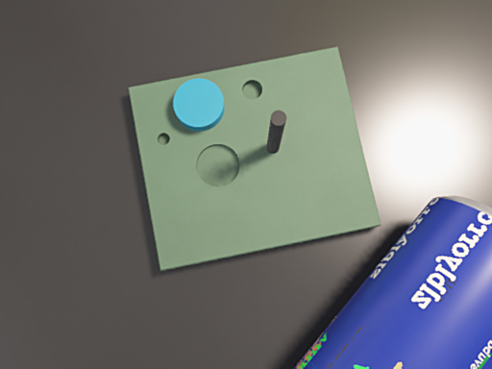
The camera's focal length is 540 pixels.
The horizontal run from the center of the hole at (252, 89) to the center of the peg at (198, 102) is 3 cm.
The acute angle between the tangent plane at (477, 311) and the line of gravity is 88 degrees.
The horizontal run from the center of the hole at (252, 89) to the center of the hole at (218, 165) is 4 cm.
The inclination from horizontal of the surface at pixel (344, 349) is 53 degrees.
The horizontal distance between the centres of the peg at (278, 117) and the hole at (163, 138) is 6 cm.
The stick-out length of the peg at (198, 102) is 1 cm.
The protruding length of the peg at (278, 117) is 5 cm.
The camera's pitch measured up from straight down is 9 degrees.
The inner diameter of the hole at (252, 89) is 1 cm.
